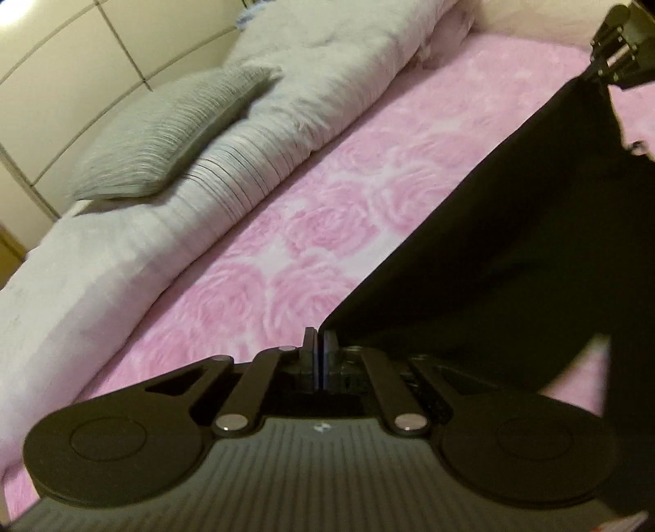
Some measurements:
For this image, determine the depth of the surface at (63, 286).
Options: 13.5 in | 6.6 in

13.5 in

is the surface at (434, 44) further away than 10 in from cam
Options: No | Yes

Yes

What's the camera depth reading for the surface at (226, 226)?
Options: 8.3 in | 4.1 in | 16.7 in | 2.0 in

16.7 in

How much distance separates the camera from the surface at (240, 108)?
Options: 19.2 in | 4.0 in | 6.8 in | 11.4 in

19.2 in

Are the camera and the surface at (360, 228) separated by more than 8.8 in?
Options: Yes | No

Yes

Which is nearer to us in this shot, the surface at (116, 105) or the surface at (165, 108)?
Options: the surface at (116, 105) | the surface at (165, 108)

the surface at (165, 108)

